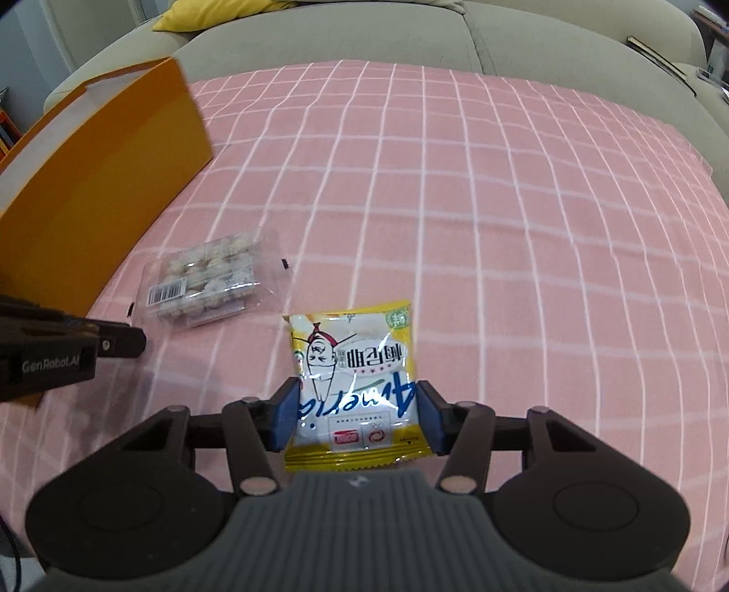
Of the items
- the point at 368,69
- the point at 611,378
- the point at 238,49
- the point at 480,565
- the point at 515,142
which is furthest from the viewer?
the point at 238,49

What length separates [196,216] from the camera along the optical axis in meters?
0.246

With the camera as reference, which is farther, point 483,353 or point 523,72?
point 523,72

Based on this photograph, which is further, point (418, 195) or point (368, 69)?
point (368, 69)

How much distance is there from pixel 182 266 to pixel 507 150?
0.279 meters

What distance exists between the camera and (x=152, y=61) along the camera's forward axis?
19.5 centimetres

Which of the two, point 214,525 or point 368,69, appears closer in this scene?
point 214,525

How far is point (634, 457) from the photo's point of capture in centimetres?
13.9

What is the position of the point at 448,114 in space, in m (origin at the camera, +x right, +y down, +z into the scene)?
(0.087, -0.191, 0.292)

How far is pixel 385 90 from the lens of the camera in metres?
0.324

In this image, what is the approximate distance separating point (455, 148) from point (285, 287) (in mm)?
186

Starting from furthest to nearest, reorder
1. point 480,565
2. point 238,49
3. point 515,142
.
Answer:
1. point 238,49
2. point 515,142
3. point 480,565

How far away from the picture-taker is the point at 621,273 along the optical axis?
19.7cm

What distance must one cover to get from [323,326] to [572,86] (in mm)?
521

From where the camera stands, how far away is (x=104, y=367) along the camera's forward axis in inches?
7.42

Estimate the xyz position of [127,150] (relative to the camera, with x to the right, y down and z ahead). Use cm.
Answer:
(-17.7, -11.9, 19.4)

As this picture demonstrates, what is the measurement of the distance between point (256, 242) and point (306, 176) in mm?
75

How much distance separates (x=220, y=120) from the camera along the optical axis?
1.044ft

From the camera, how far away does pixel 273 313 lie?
0.201 m

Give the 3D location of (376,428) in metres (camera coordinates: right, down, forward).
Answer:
(0.006, 0.049, 0.133)

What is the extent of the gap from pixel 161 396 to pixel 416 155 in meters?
0.259

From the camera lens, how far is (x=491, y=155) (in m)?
0.257

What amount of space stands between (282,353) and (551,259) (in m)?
0.184
